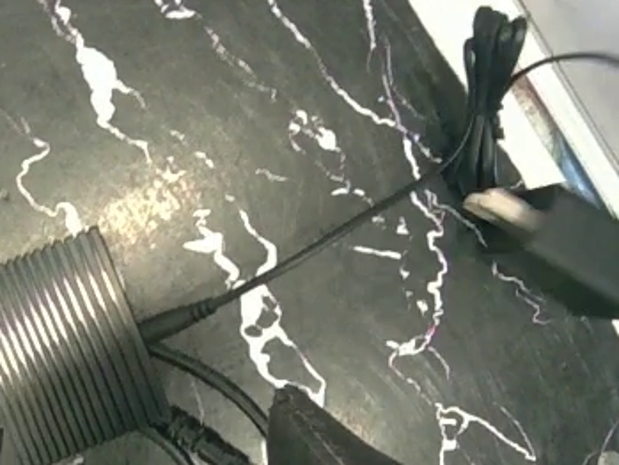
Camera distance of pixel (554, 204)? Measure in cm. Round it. 27 cm.
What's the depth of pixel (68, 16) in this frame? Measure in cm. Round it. 27 cm.
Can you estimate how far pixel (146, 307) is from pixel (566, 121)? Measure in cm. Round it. 17 cm.
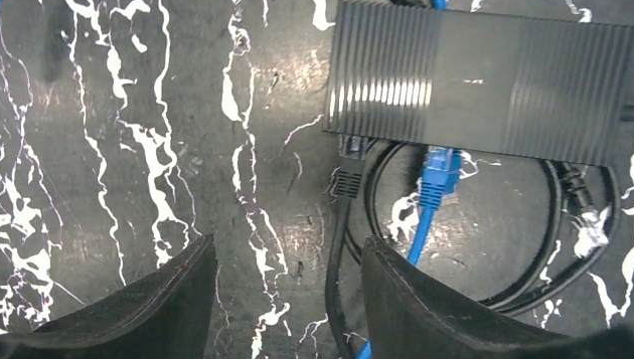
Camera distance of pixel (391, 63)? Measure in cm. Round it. 22 cm.
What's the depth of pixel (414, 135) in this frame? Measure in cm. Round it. 22 cm.
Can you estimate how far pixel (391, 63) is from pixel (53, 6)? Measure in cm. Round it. 20 cm.
